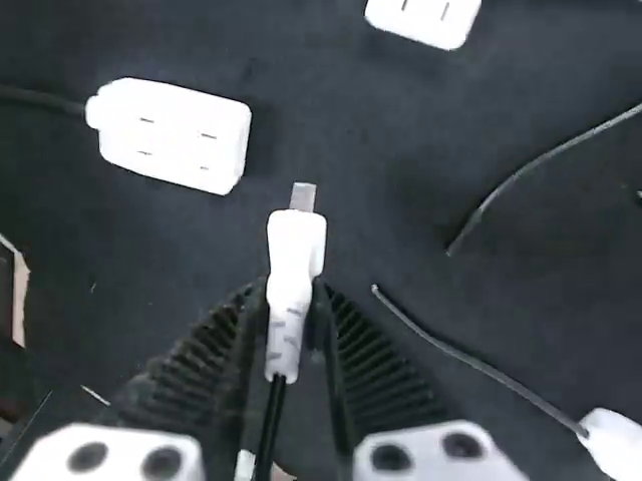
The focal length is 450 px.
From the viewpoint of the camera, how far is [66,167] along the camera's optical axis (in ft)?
0.61

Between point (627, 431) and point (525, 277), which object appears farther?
point (627, 431)

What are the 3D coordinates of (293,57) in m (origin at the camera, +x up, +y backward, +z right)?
(0.062, -0.161, -0.008)

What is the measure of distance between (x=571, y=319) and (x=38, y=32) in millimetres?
247

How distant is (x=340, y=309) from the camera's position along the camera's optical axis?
0.12 metres

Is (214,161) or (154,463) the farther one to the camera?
(214,161)

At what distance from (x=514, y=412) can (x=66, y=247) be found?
238mm

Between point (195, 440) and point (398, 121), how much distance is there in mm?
130

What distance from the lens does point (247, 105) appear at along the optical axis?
17.0 cm

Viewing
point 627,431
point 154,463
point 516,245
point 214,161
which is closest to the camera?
point 154,463

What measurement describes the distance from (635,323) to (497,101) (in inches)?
5.08

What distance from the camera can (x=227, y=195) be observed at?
0.19 meters

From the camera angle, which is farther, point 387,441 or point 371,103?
point 371,103

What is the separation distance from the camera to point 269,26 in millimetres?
156

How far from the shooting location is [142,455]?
71mm

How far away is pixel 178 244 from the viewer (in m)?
0.20

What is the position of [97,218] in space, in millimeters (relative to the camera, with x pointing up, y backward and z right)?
(7, -199, -94)

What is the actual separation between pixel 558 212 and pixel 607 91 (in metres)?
0.05

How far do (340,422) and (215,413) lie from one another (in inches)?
0.92

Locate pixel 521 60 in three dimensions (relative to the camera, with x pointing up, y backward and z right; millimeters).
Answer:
(59, -157, 71)

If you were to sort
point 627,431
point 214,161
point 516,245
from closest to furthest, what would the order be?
point 214,161 < point 516,245 < point 627,431

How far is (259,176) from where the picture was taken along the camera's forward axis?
18.4cm

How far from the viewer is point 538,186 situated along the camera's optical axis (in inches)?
7.04
